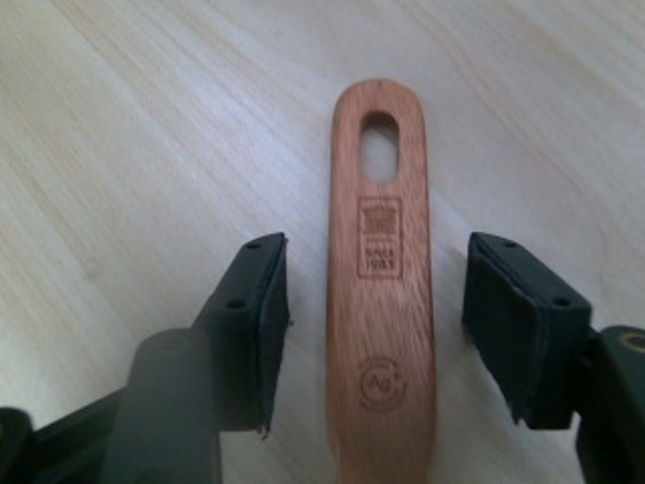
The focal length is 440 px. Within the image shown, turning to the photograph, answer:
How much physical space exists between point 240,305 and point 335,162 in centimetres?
5.4

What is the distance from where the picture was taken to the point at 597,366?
63 mm

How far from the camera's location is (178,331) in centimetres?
6.8

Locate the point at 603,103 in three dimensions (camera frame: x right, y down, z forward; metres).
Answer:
(0.080, -0.039, 0.120)

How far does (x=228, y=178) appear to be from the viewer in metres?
0.12

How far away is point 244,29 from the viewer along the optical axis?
0.433 ft

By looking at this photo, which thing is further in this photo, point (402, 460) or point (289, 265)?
point (289, 265)

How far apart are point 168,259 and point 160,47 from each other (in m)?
0.07

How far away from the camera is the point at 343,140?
113 millimetres

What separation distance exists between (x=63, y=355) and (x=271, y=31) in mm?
106

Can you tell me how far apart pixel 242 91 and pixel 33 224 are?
6.8 centimetres

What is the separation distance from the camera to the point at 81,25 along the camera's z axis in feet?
0.44

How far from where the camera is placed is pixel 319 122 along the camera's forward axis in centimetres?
12.3

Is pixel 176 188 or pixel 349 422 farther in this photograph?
pixel 176 188

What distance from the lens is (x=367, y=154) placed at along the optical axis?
0.12m

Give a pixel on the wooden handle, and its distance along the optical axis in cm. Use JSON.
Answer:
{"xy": [379, 273], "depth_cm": 10.3}

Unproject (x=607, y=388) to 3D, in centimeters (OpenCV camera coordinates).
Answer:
(4.0, 2.0, 5.9)
